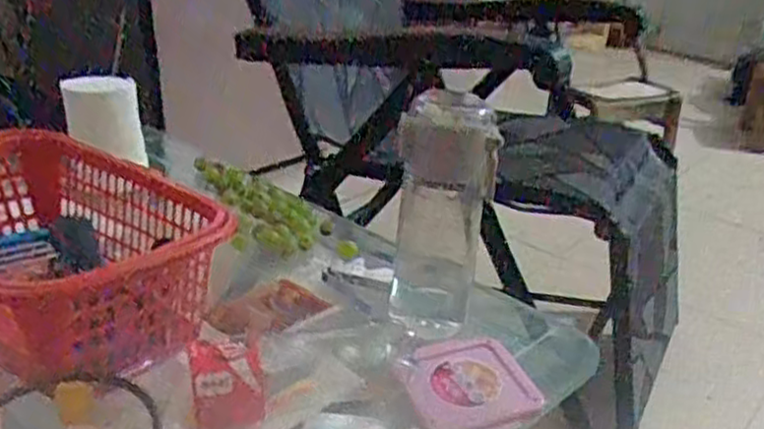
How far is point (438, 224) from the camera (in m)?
0.603
